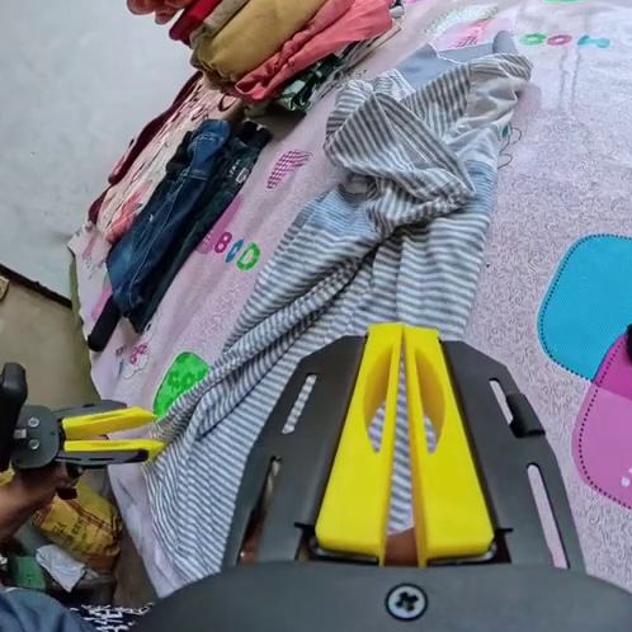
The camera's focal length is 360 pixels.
* **greater camera distance (the spot at pixel x=560, y=29, the spot at pixel x=137, y=581):** The spot at pixel x=137, y=581
* **larger camera distance the spot at pixel x=328, y=411 or the spot at pixel x=155, y=570:** The spot at pixel x=155, y=570
* **depth of the spot at pixel x=151, y=93:** 161.8 cm
